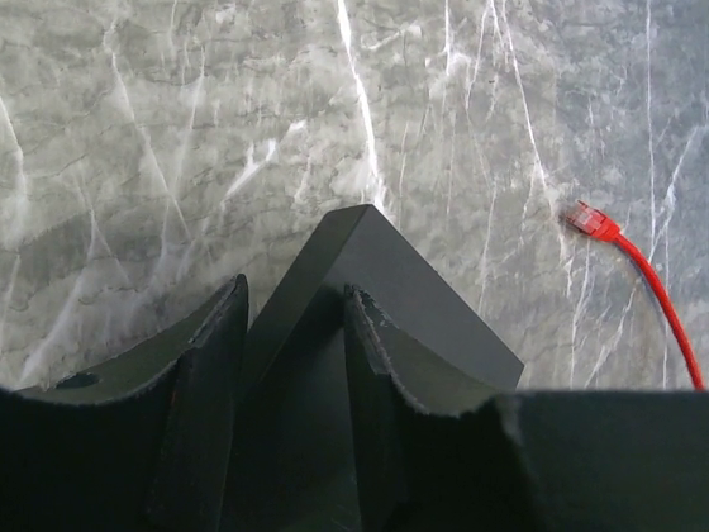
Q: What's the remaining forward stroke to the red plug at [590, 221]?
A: Estimated 4.0 inches.
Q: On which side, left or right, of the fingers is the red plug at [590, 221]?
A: Right, I think.
